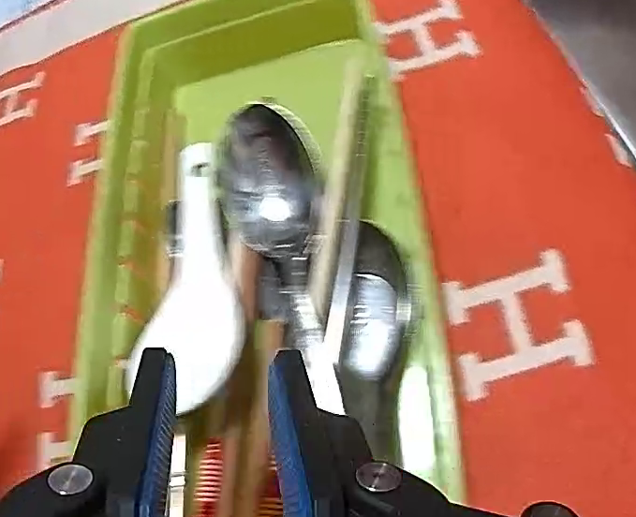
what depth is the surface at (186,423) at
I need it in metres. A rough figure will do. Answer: 0.20 m.
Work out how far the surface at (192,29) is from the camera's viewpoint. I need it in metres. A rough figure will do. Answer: 0.27 m.
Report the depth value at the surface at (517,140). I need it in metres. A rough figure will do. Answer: 0.23 m.
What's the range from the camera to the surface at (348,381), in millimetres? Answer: 190 mm.
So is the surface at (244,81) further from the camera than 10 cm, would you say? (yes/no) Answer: Yes.
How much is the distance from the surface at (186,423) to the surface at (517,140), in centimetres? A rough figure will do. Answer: 17 cm.
